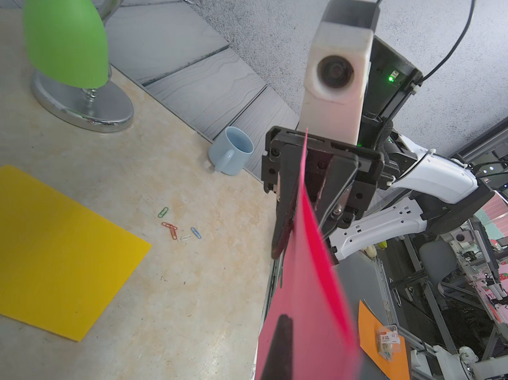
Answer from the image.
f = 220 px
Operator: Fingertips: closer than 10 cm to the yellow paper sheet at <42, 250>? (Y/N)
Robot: N.
